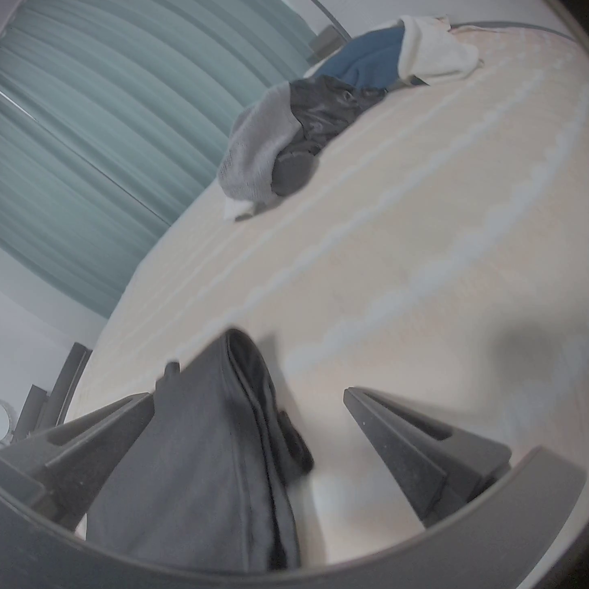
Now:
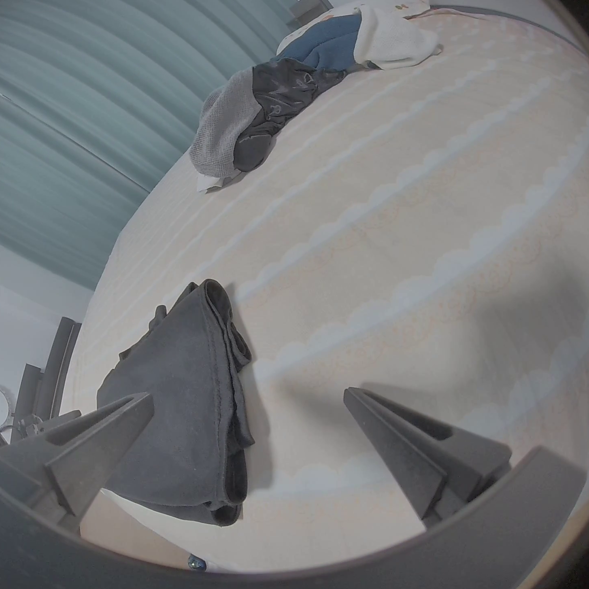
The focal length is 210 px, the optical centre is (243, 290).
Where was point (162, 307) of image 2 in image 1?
[175, 363]
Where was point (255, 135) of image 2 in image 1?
[297, 153]
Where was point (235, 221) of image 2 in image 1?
[277, 254]
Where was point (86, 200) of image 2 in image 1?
[108, 228]
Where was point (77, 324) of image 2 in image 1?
[88, 352]
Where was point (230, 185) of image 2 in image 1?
[265, 212]
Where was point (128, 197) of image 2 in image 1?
[149, 229]
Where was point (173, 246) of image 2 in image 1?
[193, 282]
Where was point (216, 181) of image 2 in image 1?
[248, 207]
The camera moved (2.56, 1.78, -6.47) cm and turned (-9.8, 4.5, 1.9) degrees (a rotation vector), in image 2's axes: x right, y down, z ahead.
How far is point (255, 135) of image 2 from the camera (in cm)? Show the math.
In image 1: (297, 153)
Lens distortion: too large to triangulate
Depth by eye ≈ 26.9 cm
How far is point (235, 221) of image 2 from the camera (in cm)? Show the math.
In image 1: (277, 254)
Lens distortion: small
Without the rotation = (277, 254) rotated by (9.8, -4.5, -1.9) degrees = (260, 215)
Disparity in x = 260 - 235 = 25 px
Pixels from centre = 260 - 243 = 17 px
Depth = (focal length × move right - pixels from centre × move ahead) / disparity = (210 × 2.56 - 17 × (-6.47)) / 25 = (537.6 - (-109.99)) / 25 = 647.59 / 25 = 25.9 cm
